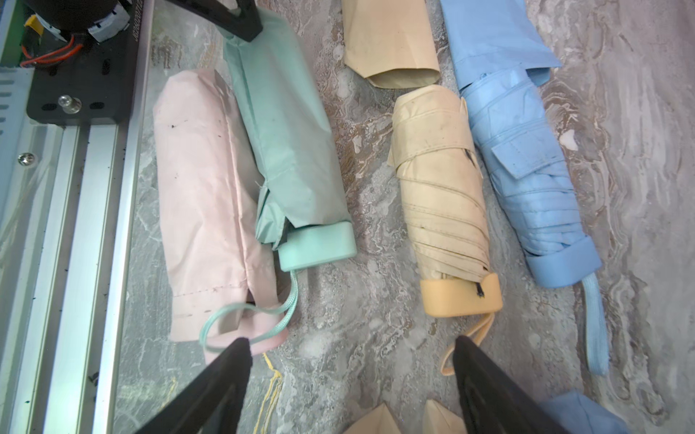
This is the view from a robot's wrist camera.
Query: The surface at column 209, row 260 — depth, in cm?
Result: 14.4 cm
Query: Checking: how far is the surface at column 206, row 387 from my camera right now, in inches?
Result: 2.7 in
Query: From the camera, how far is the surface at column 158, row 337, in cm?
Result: 17.5 cm
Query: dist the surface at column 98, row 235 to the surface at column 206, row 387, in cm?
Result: 19.5 cm
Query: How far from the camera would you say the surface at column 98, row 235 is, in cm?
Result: 18.7 cm
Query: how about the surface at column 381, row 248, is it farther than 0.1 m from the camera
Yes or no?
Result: Yes
